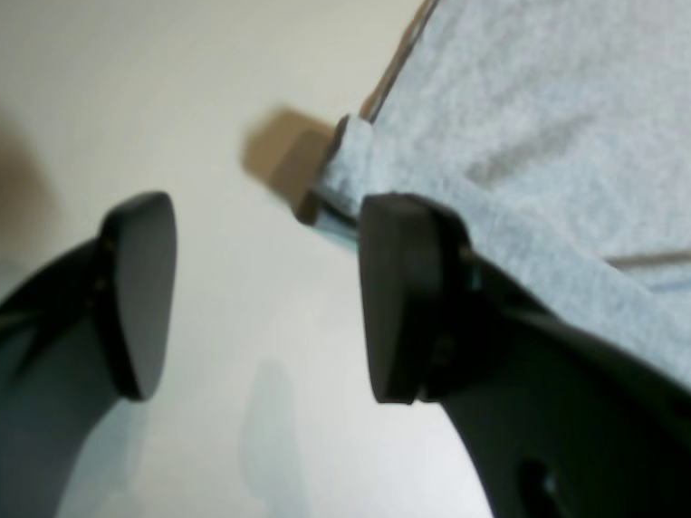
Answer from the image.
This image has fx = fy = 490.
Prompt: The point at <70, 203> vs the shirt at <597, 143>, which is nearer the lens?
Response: The point at <70, 203>

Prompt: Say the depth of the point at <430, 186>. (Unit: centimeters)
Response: 24.2 centimeters

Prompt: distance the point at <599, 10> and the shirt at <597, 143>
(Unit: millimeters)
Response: 94 millimeters

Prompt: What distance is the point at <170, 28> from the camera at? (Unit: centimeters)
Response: 21.5 centimeters

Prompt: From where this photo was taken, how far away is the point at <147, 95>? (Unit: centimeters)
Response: 20.5 centimeters

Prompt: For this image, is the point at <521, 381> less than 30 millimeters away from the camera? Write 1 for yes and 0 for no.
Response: 0

